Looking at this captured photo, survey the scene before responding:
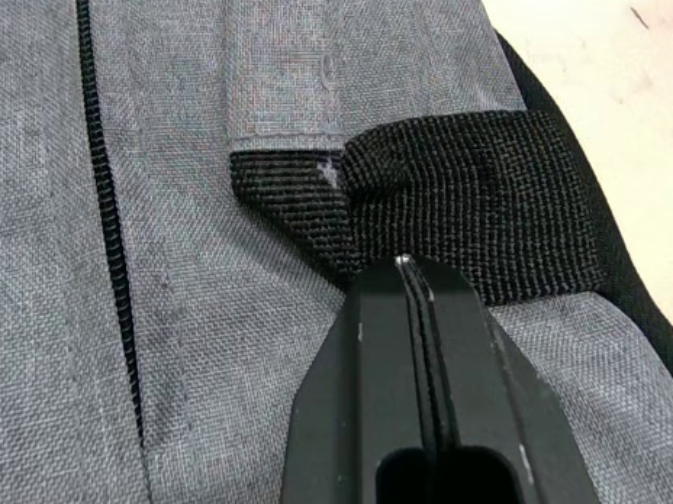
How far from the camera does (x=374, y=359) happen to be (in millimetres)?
68

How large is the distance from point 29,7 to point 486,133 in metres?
0.097

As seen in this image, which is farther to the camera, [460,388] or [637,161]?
[637,161]

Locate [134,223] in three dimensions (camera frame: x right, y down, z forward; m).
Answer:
(-0.033, -0.005, 0.095)

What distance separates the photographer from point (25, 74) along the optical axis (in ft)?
0.348

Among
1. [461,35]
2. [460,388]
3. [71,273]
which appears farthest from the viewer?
[461,35]

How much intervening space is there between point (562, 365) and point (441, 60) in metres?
0.069

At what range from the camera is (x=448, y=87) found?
0.397ft

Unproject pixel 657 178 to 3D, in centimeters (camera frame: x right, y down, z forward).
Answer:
(8.1, -1.8, 14.1)

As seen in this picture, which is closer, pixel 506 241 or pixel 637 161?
pixel 506 241

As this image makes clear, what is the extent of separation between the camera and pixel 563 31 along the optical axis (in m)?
0.174

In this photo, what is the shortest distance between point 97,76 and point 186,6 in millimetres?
26

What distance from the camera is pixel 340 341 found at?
73mm

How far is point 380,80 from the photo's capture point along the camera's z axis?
11.8 cm

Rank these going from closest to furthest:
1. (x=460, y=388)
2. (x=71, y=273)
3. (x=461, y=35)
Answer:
(x=460, y=388), (x=71, y=273), (x=461, y=35)

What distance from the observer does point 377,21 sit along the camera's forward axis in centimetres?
12.4

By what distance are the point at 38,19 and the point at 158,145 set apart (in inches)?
1.59

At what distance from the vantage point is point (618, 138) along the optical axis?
0.488 feet

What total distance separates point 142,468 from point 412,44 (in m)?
0.097

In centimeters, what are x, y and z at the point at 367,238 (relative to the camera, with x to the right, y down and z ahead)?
(0.6, -0.3, 10.3)

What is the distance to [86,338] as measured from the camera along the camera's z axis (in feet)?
0.275

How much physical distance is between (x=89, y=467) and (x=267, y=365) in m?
0.027
